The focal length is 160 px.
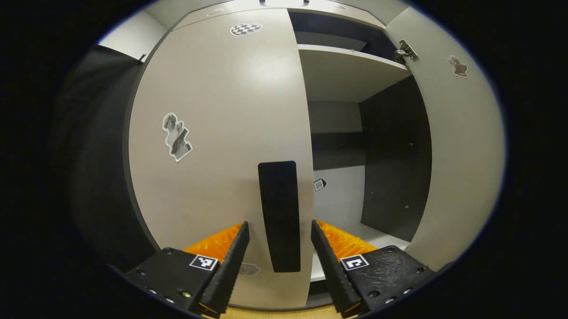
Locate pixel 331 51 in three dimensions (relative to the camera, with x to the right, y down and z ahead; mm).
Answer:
(72, -185, 169)

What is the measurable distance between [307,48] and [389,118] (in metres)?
0.271

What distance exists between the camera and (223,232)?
11.8cm

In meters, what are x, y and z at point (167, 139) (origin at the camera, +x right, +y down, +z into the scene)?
(-0.137, -0.026, 0.140)

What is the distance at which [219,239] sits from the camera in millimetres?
101

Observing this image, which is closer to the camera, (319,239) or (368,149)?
(319,239)

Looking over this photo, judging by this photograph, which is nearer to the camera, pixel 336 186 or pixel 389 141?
pixel 389 141

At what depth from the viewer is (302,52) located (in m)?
0.176

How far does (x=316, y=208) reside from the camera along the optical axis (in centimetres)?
46.7

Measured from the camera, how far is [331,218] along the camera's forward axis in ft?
1.541

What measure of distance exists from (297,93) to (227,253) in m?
0.171

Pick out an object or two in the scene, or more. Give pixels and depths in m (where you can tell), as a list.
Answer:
- dark upright handle (279, 217): 0.123 m
- metal hinge (405, 49)

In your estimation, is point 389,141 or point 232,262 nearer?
point 232,262

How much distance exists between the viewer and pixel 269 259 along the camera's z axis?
154mm

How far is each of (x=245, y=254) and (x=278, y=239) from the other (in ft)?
0.244

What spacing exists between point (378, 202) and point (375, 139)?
0.210 m

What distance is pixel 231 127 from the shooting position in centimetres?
14.4

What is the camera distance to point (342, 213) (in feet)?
1.539
